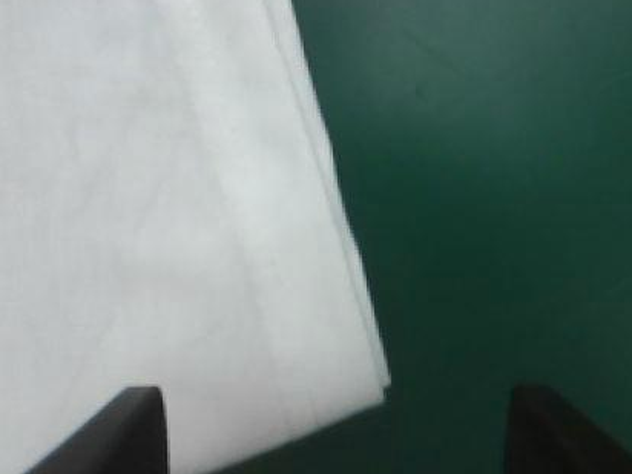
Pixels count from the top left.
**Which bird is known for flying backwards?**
the hummingbird

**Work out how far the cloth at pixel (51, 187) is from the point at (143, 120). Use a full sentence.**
The cloth at pixel (51, 187) and the point at (143, 120) are 0.025 m apart.

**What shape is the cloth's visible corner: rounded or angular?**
angular, roughly a right angle

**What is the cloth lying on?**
a dark green surface

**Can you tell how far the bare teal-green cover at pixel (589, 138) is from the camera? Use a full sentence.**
The depth at the bare teal-green cover at pixel (589, 138) is 0.167 m.

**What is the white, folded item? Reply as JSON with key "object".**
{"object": "cloth"}

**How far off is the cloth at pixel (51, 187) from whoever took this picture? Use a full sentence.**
Along the camera's viewing axis, the cloth at pixel (51, 187) is 0.166 m out.

